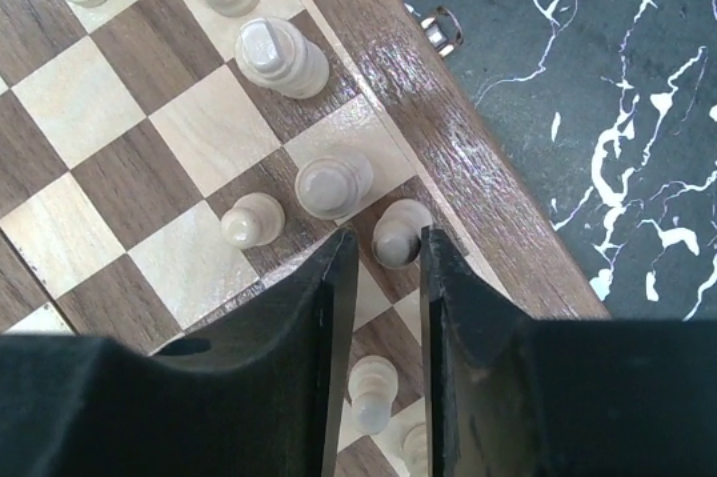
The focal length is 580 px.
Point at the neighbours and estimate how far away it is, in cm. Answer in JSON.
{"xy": [332, 183], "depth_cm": 13.2}
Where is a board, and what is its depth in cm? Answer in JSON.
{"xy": [436, 113], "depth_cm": 18.0}
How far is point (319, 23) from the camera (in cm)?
17.7
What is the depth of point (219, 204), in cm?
18.0
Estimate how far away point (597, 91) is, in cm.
20.5
